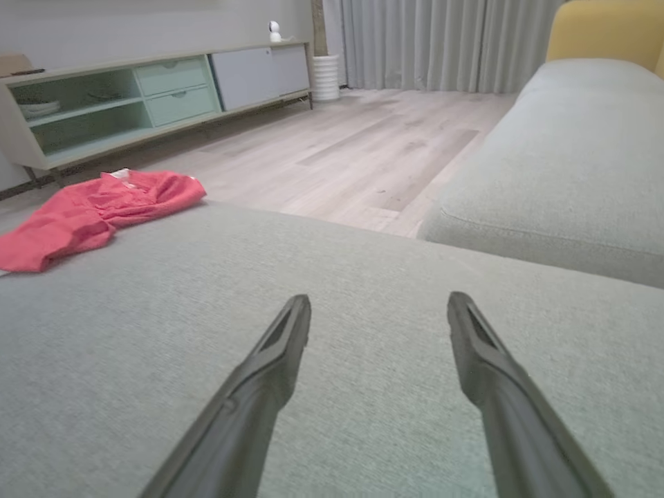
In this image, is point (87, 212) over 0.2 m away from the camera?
Yes.

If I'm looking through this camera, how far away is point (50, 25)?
About 1.73 m from the camera.

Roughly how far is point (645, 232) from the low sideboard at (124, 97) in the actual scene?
It's about 2.28 m.

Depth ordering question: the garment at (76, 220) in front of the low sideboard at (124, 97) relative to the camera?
Yes.

